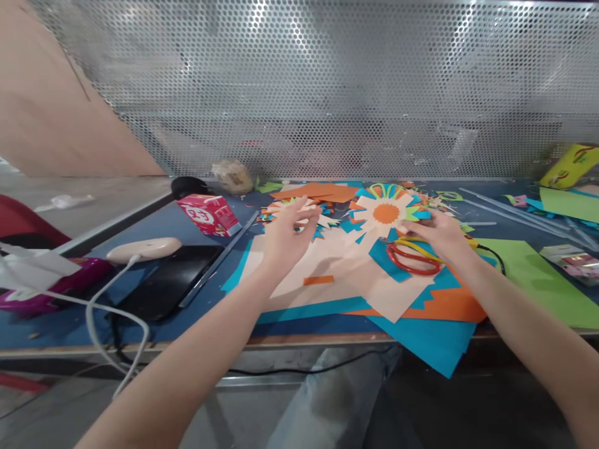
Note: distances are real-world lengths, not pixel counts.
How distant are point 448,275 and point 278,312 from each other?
0.268 meters

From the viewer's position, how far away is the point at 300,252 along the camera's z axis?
0.278 meters

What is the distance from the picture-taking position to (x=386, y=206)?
28.1cm

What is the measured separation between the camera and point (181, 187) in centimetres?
62.6

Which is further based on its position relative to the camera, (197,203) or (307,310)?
(197,203)

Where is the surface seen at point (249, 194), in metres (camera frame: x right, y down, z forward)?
(-0.140, -0.120, 0.655)

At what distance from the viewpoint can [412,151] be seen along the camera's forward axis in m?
0.736

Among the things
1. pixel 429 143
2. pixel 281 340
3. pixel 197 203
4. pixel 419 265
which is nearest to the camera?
pixel 281 340

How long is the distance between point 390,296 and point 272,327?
0.164 meters

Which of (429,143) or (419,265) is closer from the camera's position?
(419,265)

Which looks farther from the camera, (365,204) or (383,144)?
(383,144)

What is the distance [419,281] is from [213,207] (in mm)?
398

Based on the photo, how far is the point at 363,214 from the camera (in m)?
0.294

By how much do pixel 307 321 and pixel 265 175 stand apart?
0.630 meters

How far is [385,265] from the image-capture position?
0.314 m

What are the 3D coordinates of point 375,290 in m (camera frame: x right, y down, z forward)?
(0.113, 0.131, 0.279)

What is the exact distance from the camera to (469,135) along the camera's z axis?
687 millimetres

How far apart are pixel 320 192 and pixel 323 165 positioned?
8.64 inches

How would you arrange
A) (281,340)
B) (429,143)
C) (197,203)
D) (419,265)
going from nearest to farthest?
(281,340) < (419,265) < (197,203) < (429,143)

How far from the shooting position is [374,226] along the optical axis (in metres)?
0.291

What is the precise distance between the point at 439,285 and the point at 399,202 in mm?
181

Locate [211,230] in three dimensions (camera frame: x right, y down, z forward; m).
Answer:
(-0.170, 0.016, 0.469)

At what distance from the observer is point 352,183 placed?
0.638 meters
